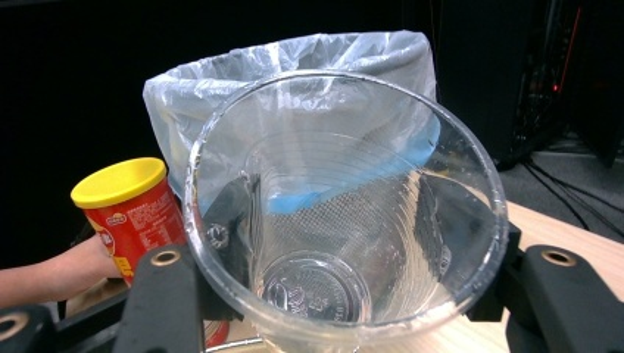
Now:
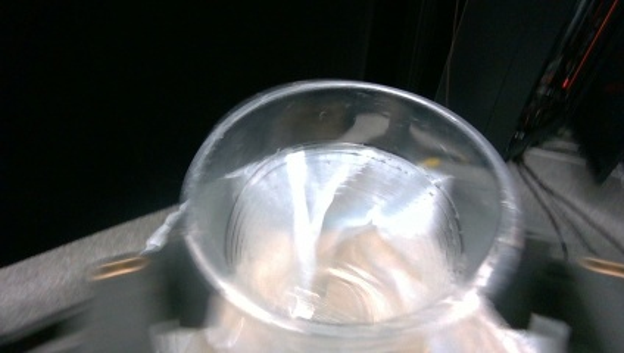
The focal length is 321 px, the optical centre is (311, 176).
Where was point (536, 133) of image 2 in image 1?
[537, 136]
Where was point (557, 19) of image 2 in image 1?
[522, 26]
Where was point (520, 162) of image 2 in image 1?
[528, 163]
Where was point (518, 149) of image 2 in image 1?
[523, 151]
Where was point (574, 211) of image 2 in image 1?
[592, 198]
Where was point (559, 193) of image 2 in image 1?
[574, 185]
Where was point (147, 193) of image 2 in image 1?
hidden
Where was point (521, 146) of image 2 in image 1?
[525, 149]
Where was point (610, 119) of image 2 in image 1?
[603, 108]
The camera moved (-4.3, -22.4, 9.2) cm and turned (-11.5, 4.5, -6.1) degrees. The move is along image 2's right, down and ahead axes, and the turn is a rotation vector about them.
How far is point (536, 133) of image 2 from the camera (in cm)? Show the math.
Match in image 1: (537, 136)
Lens distortion: small
With the camera's turn undone = (537, 136) rotated by (11.5, -4.5, 6.1) degrees = (515, 95)
Parallax in y = 95 - 133 = -38 px
Pixels from centre = 95 - 176 = -81 px
Depth = (focal length * move down - pixels from centre * move ahead) / parallax = (321 * (-22.4) - (-81) * 9.2) / (-38) = (-7190.4 - (-745.2)) / (-38) = -6445.2 / (-38) = 169.6 cm
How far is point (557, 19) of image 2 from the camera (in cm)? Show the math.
Match in image 1: (522, 26)
Lens distortion: small
With the camera's turn undone = (522, 26) rotated by (11.5, -4.5, 6.1) degrees = (528, -26)
Parallax in y = -26 - 19 = -45 px
Pixels from centre = -26 - 176 = -202 px
Depth = (focal length * move down - pixels from centre * move ahead) / parallax = (321 * (-22.4) - (-202) * 9.2) / (-45) = (-7190.4 - (-1858.4)) / (-45) = -5332 / (-45) = 118.5 cm
